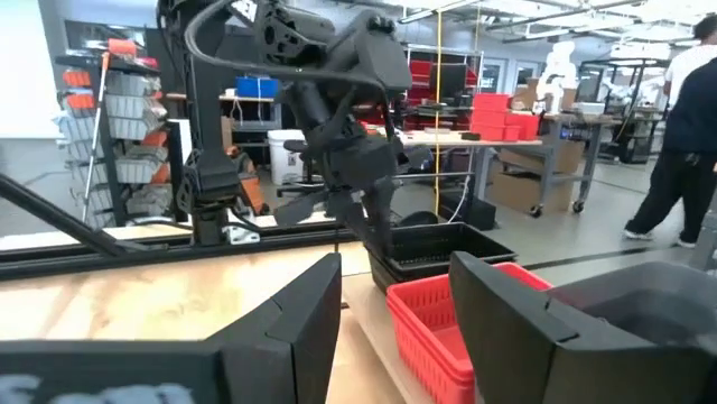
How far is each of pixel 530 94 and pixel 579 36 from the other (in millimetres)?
1940

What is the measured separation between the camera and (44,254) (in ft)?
1.799

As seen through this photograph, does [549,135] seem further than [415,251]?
Yes

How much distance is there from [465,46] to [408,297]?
476.1 cm

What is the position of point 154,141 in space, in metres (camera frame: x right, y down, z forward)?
(-1.399, -0.422, 2.458)

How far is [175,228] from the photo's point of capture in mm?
688

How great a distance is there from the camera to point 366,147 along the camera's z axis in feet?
1.122

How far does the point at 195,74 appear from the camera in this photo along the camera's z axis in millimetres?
523

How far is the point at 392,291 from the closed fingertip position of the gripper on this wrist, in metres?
0.242

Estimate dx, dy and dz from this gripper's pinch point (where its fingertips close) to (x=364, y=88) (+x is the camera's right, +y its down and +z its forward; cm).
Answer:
(-0.6, -12.1, 21.2)

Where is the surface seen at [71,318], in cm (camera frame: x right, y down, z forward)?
(-35.5, 14.1, 44.2)

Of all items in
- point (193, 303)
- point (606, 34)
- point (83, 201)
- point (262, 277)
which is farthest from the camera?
point (606, 34)

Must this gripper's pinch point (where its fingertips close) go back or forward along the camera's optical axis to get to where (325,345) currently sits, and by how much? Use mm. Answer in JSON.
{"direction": "back", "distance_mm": 30}

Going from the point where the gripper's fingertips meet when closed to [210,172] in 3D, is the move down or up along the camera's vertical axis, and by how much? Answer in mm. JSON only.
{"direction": "up", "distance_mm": 68}

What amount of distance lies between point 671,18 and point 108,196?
5.897 m

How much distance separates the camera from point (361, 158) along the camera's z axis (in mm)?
340

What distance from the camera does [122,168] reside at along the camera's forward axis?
2278 millimetres

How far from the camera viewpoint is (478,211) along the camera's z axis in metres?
3.119

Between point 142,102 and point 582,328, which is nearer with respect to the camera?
point 582,328

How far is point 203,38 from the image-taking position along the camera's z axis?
1.684ft

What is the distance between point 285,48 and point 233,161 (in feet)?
0.936

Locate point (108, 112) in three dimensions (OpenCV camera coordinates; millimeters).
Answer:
(-1466, -532, 2096)

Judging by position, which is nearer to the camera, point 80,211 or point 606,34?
point 80,211

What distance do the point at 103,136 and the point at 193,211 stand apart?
1997 mm

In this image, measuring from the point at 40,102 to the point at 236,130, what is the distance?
1782 millimetres

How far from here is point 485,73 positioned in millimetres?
4546

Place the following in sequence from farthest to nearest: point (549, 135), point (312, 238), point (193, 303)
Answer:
point (549, 135) > point (312, 238) > point (193, 303)
